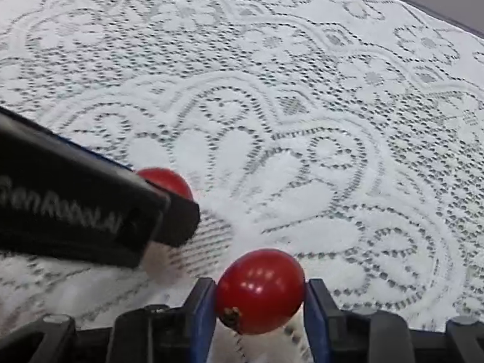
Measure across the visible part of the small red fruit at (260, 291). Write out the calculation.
Physical size ≈ 2.7 cm
Opposite edges: (260, 249), (260, 333)
Apparent size = 333 - 249 = 84 px
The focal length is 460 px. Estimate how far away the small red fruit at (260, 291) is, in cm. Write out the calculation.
Depth = focal length * physical size / apparent size = 460 * 2.7 / 84 = 14.8 cm
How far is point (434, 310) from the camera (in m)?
0.20
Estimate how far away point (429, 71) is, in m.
0.34
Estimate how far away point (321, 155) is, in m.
0.26
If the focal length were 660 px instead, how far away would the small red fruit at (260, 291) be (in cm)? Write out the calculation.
Depth = focal length * physical size / apparent size = 660 * 2.7 / 84 = 21.2 cm
